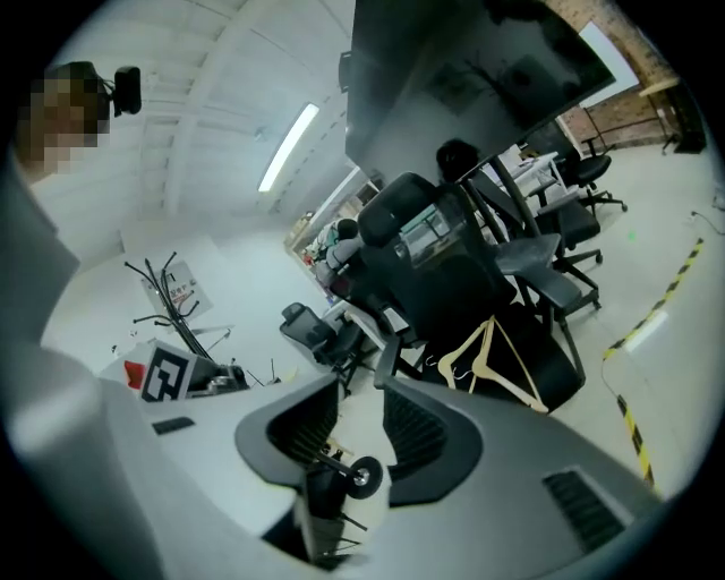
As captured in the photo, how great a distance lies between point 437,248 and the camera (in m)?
0.645

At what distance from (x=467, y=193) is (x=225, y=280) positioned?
2.125 metres

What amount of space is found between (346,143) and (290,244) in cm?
181.0

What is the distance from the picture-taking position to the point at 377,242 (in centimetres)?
73.1

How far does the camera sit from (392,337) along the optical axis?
109.8 cm

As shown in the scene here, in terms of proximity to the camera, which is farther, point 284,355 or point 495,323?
point 284,355

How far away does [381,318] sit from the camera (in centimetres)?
115.1

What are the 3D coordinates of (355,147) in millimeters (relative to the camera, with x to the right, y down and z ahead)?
(-47, -902, 946)

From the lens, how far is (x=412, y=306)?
0.759 metres

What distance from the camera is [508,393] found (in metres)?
0.341

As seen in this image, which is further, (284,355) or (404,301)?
(284,355)

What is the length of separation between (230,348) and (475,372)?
173.1 centimetres

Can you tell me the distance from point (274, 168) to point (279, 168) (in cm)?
6.4

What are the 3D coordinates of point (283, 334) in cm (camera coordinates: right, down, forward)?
(-84.5, 53.6, 170.9)

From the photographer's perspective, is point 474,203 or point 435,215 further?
point 474,203

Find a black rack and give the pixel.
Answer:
(177, 316)

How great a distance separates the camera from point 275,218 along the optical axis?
280.0 cm

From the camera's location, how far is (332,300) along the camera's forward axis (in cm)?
240.8
